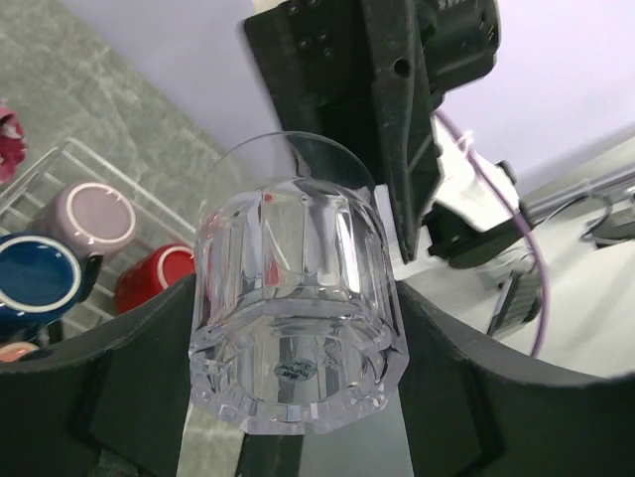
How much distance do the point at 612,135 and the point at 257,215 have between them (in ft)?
3.016

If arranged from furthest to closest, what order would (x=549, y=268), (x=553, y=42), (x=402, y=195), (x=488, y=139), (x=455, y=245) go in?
(x=549, y=268)
(x=488, y=139)
(x=553, y=42)
(x=455, y=245)
(x=402, y=195)

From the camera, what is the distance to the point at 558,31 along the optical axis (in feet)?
2.111

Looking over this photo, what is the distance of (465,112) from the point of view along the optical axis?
754 mm

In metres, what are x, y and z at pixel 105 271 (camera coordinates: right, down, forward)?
(-0.279, 0.041, 0.511)

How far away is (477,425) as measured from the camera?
6.9 cm

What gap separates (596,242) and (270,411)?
0.768 m

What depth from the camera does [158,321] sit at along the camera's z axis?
10.1cm

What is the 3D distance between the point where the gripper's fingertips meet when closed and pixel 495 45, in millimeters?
209

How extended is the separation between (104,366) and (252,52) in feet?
0.488

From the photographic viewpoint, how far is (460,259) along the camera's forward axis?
0.505 meters

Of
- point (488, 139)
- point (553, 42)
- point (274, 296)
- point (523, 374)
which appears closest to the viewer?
point (523, 374)

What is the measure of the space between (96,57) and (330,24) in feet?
2.123

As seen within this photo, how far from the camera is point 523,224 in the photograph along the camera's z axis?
0.448 meters

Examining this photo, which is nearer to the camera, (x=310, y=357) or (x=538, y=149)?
(x=310, y=357)

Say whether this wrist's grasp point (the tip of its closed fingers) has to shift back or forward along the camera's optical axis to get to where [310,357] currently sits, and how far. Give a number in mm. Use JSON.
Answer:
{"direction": "back", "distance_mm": 35}

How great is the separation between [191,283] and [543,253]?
115.6 centimetres

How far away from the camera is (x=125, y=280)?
1.509 ft

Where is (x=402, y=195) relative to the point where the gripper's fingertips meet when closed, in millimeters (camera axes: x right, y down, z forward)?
(40, -36, 4)

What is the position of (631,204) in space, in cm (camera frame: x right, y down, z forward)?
(62.7, -7.3, 76.3)

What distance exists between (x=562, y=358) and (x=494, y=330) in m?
0.869

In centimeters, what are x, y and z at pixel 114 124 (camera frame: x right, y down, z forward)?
(-32.6, -18.8, 62.3)

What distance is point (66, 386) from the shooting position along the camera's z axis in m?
0.064

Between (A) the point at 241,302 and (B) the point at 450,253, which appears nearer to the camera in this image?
(A) the point at 241,302

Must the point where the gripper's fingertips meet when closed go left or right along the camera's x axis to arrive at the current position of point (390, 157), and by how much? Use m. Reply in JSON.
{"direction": "right", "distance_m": 0.036}

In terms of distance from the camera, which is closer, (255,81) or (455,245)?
(455,245)

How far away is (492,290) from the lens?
990 mm
